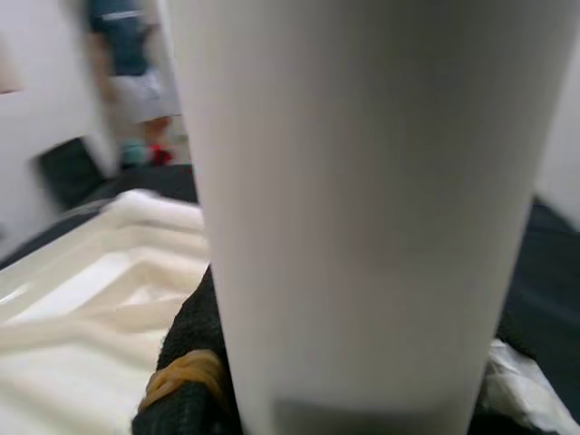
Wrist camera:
[INFO] measured depth of pixel column 129, row 269: 16 inches
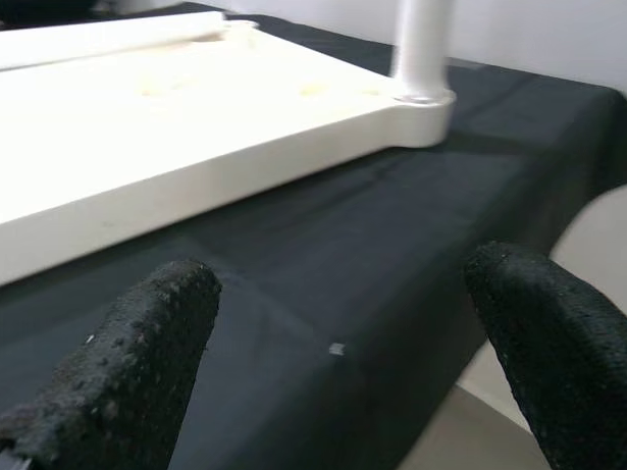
[INFO] measured depth of pixel column 442, row 220: 9 inches
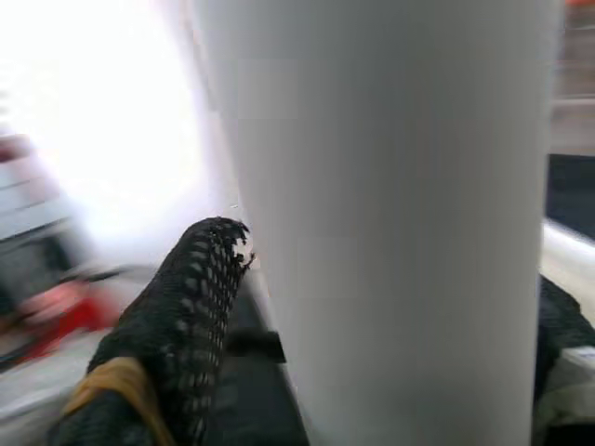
[INFO] measured depth of pixel column 98, row 424: 2 inches
